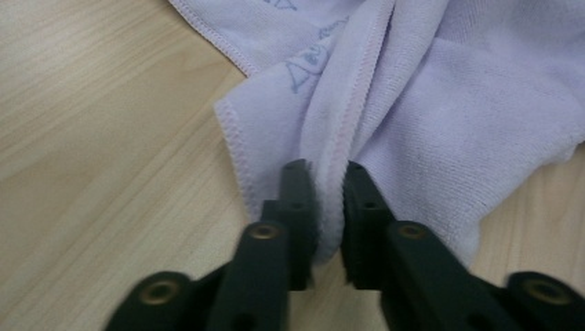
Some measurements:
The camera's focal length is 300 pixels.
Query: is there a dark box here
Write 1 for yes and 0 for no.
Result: 0
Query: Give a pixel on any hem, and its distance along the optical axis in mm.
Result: (335, 177), 96 millimetres
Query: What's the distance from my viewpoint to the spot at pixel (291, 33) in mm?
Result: Somewhere near 167 millimetres.
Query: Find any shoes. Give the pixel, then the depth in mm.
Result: I can't see the shoes here.
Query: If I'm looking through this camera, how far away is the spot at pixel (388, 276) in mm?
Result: 70 millimetres from the camera.
